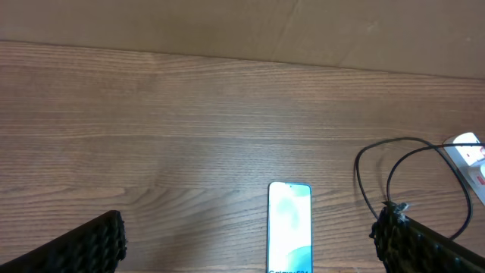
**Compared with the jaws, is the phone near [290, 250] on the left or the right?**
right

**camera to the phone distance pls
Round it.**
16 inches

